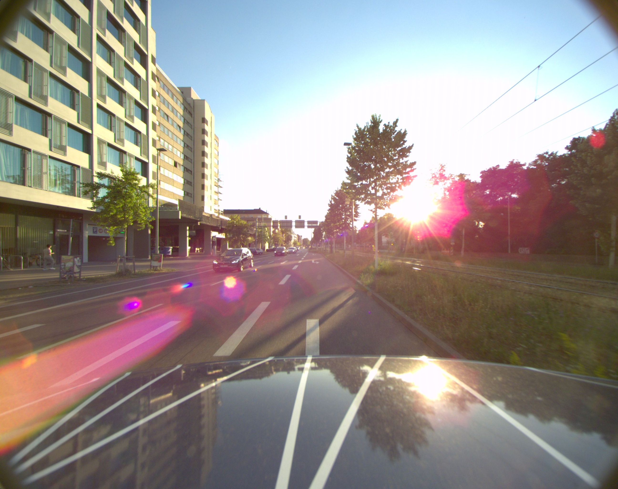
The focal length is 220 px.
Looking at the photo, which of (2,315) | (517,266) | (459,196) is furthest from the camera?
(459,196)

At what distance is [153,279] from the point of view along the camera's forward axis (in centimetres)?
1254

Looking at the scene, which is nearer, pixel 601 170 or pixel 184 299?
pixel 184 299

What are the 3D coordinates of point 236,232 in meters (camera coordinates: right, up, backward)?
(-10.69, 2.10, -31.60)

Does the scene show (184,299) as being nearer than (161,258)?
Yes

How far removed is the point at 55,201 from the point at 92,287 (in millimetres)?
9824

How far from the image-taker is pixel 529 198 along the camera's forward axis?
24.3 meters

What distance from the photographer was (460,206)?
20396mm

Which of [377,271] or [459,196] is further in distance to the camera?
[459,196]

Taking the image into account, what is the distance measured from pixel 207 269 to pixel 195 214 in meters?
12.6

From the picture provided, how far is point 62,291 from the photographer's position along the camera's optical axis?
9.07 meters

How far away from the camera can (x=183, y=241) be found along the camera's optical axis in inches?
1236

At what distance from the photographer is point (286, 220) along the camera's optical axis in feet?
155

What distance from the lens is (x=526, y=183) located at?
78.8 feet

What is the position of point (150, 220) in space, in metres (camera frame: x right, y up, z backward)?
(-10.17, 1.71, -13.82)

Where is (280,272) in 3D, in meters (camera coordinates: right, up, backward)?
(-1.94, -1.67, -14.40)

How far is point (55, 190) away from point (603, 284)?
29917 millimetres

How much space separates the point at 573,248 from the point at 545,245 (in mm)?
2850

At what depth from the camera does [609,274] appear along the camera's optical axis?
9.18 metres

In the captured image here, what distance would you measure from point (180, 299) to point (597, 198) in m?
18.0

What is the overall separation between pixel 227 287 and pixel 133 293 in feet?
11.7

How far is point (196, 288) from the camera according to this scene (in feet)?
30.5

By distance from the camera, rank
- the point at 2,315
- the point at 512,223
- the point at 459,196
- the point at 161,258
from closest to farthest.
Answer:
1. the point at 2,315
2. the point at 161,258
3. the point at 459,196
4. the point at 512,223
